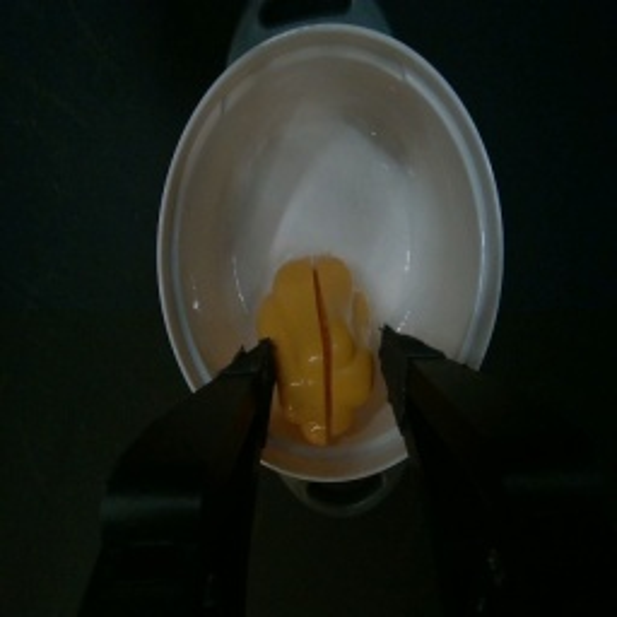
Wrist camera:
Q1. Quick one: depth of the spot at column 165, row 541 (millimetres)? Return JSON.
A1. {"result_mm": 70}

Q2. Say the depth of the squash at column 321, row 350. (in millimetres) Return JSON.
A2. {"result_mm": 131}

Q3. how far is the squash at column 321, row 350 from the white pot at column 362, row 169 in real life
(in millimetres) Return JSON.
A3. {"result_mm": 82}

Q4. What's the depth of the spot at column 336, row 90 in this frame (millimetres)? Return JSON.
A4. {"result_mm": 153}

Q5. Can you tell me which is farther away, the spot at column 333, row 112 or the spot at column 157, row 394? Return JSON.
A5. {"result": "spot at column 157, row 394"}

Q6. How far is the white pot at column 362, row 169 from me, looking through this camera (millimetres)? Return JSON.
A6. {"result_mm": 182}

Q7. Is the spot at column 128, row 495 nearer the camera than the spot at column 196, row 114 is? Return JSON.
A7. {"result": true}

Q8. dist the spot at column 333, row 112 to the spot at column 157, row 394 (millimetres)? Return JSON.
A8. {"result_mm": 141}

